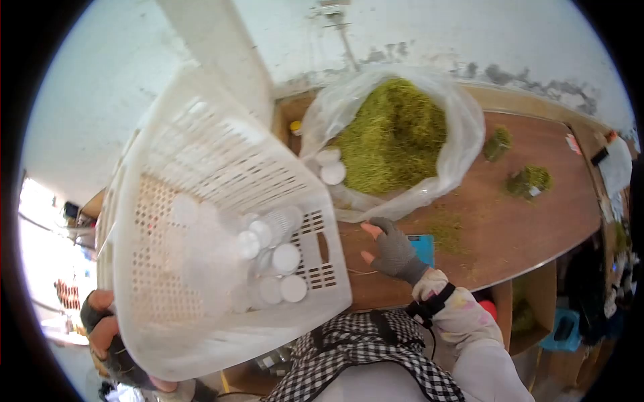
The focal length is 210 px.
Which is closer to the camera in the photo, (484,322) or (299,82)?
(484,322)

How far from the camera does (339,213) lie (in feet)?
2.058

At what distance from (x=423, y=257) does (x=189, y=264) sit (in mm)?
630

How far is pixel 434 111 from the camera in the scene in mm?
618

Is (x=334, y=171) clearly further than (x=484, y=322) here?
Yes

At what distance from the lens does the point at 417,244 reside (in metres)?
0.566

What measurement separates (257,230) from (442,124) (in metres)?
0.714

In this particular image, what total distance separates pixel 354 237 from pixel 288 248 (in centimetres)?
20.4

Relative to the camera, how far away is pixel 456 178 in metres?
0.555

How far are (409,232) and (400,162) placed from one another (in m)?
0.227

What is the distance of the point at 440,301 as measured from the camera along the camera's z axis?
35.9cm

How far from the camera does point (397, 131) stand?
2.065ft

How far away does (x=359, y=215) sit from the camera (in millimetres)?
610

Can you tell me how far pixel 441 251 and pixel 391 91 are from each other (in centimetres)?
51.0

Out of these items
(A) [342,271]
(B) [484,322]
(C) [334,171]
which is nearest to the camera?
(B) [484,322]

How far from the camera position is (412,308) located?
0.377m

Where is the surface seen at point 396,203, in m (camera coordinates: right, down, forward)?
(0.180, -0.009, 0.567)

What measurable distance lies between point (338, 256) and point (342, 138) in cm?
39.5

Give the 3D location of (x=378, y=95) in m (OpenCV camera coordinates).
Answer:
(0.145, -0.351, 0.576)

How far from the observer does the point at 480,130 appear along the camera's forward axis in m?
0.510

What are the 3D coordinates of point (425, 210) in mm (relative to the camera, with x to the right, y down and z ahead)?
(292, 13, 606)

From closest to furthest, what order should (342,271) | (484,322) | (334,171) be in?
(484,322), (342,271), (334,171)

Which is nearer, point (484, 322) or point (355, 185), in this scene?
point (484, 322)
